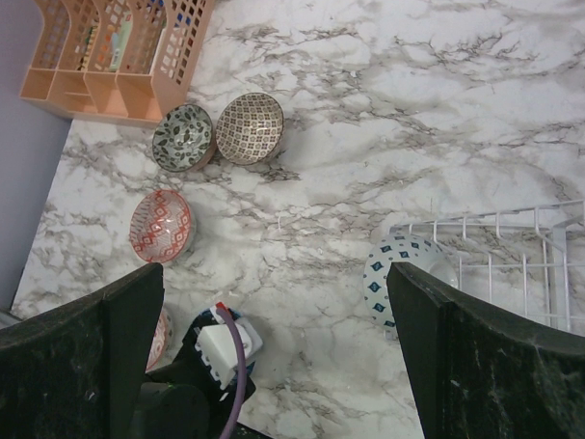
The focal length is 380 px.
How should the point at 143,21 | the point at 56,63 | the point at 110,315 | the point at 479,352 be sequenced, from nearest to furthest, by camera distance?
the point at 479,352, the point at 110,315, the point at 143,21, the point at 56,63

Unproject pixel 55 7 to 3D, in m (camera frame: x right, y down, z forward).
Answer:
(-0.479, -0.429, 0.760)

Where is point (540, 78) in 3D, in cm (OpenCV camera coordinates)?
(33.0, -18.7, 50.0)

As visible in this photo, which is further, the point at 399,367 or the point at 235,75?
the point at 235,75

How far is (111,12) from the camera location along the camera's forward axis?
0.700 meters

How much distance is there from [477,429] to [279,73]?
2.097 feet

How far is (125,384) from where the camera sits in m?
0.113

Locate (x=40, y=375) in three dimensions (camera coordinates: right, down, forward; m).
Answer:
(-0.050, 0.031, 0.075)

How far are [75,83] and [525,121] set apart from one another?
2.526 feet

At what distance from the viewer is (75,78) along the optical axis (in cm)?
70.7

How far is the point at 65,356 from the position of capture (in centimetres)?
8.3

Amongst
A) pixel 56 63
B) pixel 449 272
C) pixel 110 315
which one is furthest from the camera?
pixel 56 63

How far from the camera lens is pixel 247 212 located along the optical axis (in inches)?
24.26

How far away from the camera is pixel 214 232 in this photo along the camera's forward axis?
2.069 ft

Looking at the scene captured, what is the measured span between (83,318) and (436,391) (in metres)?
0.093

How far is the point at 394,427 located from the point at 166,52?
27.00 inches

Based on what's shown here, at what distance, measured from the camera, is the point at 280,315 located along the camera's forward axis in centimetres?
56.4

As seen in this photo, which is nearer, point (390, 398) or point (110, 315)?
point (110, 315)

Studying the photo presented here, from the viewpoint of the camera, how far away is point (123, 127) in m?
0.749

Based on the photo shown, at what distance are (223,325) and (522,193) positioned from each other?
1.326ft

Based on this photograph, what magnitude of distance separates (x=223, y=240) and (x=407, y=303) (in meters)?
0.520

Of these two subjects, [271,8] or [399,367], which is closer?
[399,367]

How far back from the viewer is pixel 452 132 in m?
0.526
